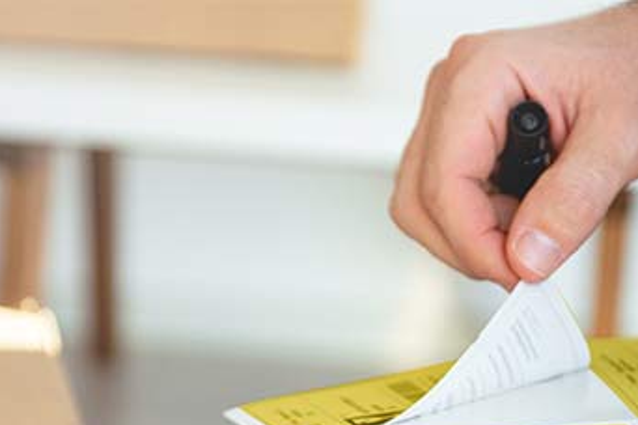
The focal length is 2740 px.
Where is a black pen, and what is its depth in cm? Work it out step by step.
Location: (523, 150)
Endpoints: (512, 194), (536, 101)
Span in pixels = sqrt((536 - 512)^2 + (194 - 101)^2) = 96 px
Real span: about 4.0 cm
Distance = focal length * real span / span in pixels = 2740 * 4.0 / 96 = 114.2 cm
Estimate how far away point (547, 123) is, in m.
1.14
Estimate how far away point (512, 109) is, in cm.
113.7
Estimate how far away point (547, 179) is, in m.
1.12
